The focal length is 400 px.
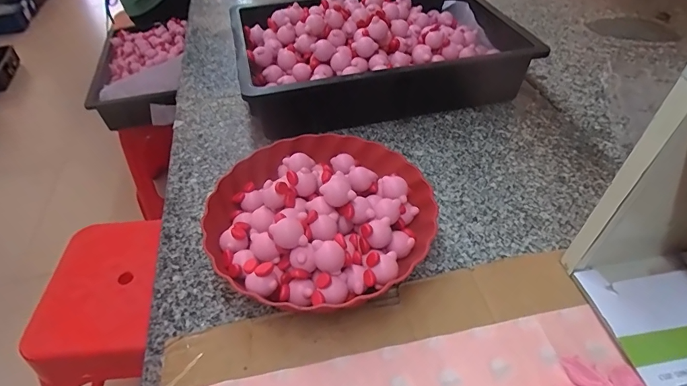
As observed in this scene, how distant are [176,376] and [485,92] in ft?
1.78

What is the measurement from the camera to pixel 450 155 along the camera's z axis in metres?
0.56

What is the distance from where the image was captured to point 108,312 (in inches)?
26.78

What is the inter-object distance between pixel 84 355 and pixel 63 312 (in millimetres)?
97

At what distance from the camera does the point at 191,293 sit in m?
0.41

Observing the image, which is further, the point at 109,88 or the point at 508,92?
the point at 109,88

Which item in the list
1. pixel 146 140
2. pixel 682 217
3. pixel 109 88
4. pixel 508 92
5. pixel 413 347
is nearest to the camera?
pixel 413 347

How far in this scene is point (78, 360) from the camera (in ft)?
2.06

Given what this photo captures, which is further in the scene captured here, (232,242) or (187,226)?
(187,226)

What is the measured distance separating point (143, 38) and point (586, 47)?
106.0cm

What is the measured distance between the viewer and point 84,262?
74.1cm

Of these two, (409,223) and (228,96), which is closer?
(409,223)

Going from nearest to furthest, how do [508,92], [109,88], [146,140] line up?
[508,92] < [109,88] < [146,140]

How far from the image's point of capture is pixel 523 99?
0.64m

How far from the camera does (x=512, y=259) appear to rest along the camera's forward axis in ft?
1.43

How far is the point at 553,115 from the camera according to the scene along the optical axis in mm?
616

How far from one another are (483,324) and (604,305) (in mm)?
111

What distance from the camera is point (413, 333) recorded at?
37.8 centimetres

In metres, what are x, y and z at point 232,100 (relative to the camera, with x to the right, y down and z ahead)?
(-0.184, -0.153, 0.669)

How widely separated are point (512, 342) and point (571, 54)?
1.983 feet

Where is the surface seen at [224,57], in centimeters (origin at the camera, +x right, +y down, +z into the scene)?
(-22.1, -25.0, 74.5)

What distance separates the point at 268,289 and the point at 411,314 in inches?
5.52

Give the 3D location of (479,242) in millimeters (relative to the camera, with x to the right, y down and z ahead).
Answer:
(153, 55, 454)
